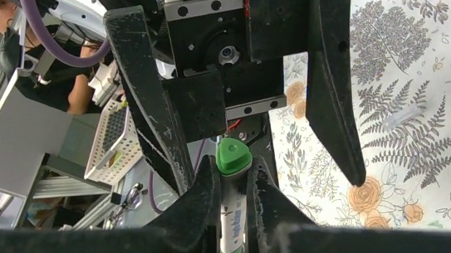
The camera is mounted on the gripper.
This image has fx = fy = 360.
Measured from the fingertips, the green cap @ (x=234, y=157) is 2.4 centimeters away.
